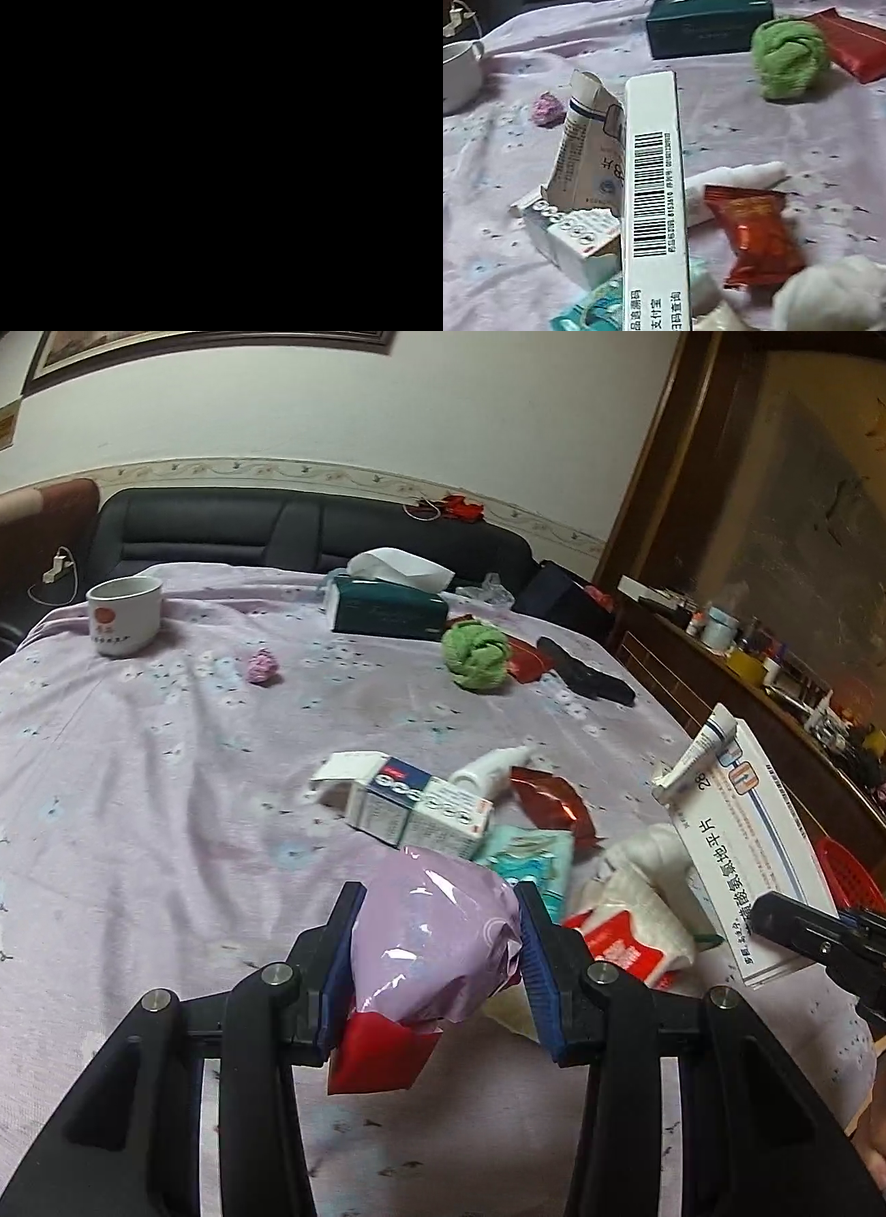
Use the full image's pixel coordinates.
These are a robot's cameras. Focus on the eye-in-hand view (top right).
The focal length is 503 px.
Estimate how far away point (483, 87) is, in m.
0.581
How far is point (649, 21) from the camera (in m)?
0.524
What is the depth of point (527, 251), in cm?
33.4
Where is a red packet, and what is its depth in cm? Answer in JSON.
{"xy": [756, 238], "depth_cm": 26.2}
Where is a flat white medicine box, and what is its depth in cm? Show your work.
Location: (654, 253)
Edges: (623, 288), (689, 287)
Size in pixels = √((689 − 623)² + (288 − 287)²) = 66 px
True size ≈ 1.4 cm
Depth = focal length × true size ÷ size in pixels = 503 × 1.4 ÷ 66 = 10.7 cm
